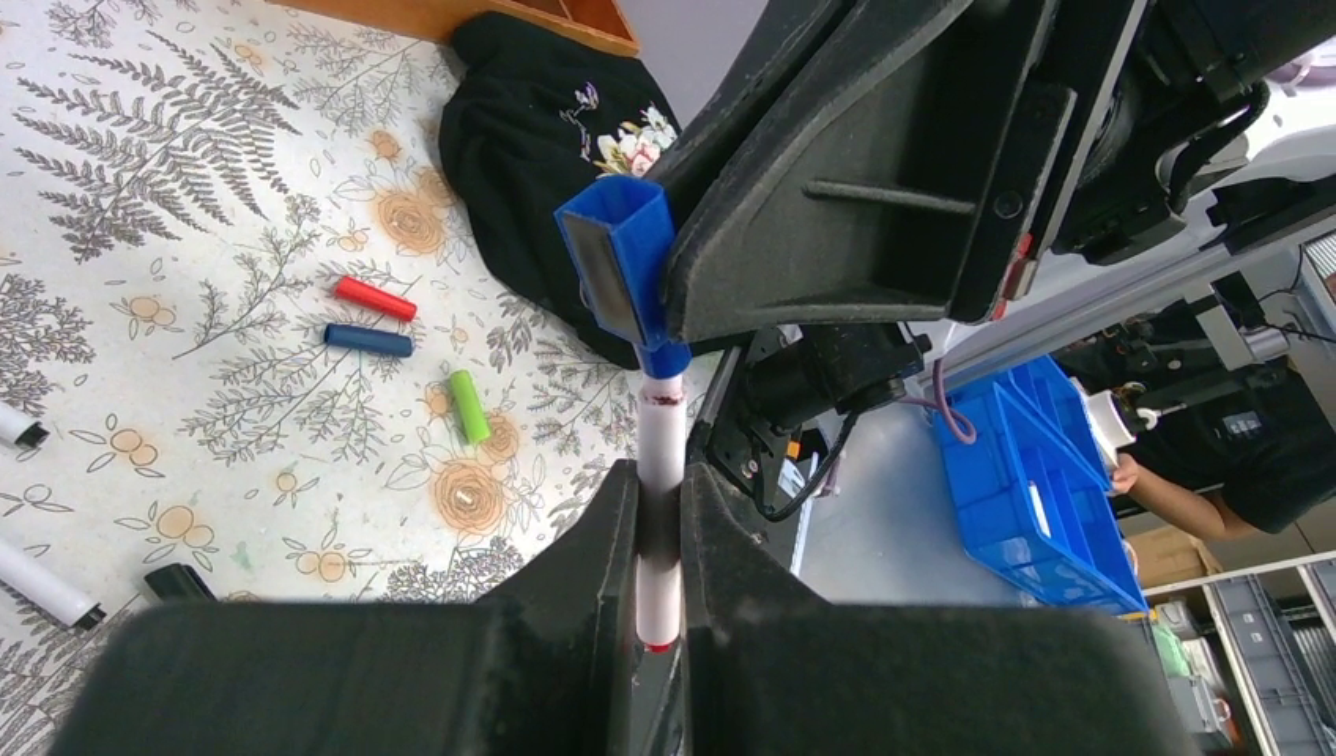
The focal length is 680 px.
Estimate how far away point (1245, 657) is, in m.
3.308
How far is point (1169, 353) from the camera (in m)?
1.264
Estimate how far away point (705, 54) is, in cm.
71.2
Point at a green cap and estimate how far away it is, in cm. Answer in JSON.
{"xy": [460, 381], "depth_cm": 37.0}
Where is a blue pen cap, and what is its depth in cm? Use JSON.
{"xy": [615, 219], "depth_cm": 10.3}
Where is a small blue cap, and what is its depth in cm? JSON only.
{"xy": [355, 337], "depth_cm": 33.6}
